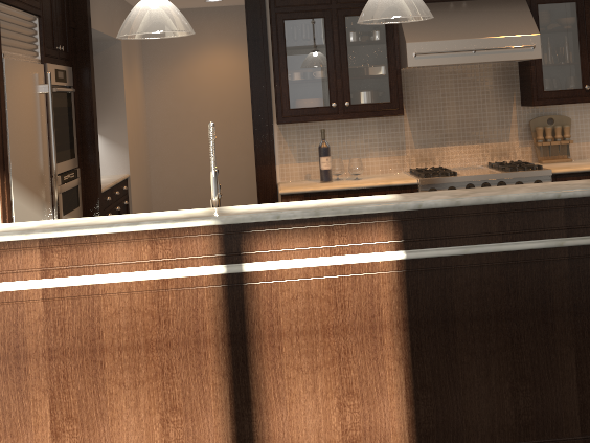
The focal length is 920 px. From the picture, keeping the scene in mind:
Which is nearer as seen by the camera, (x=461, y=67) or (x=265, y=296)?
(x=265, y=296)

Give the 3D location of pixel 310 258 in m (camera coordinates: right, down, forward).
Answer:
(0.06, 0.14, 3.56)

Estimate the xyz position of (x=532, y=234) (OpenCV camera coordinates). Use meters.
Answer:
(0.92, 0.05, 3.59)

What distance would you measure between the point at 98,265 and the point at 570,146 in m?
4.43

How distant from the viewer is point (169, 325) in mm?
3586

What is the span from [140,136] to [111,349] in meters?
6.28

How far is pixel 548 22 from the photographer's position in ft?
21.2

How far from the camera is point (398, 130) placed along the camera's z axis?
6827 mm

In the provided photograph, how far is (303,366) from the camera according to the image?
11.9 ft

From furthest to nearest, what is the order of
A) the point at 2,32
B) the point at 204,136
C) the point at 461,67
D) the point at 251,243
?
the point at 204,136 → the point at 461,67 → the point at 2,32 → the point at 251,243

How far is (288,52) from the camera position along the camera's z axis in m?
6.43

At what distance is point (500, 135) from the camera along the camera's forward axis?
6.86 meters

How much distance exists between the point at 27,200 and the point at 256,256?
6.95 ft

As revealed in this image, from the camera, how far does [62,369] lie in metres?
3.59

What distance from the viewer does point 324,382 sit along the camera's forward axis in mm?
3638

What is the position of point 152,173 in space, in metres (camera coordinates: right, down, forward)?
(-1.58, -0.54, 10.33)

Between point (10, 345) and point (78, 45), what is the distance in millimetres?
3568

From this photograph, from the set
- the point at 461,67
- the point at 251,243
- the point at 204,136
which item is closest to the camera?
the point at 251,243

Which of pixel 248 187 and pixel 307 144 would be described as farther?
pixel 248 187

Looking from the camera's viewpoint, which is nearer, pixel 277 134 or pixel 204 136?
pixel 277 134

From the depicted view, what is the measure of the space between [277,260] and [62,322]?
83cm

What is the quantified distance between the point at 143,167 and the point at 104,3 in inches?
96.1

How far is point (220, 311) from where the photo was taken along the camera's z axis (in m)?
3.59
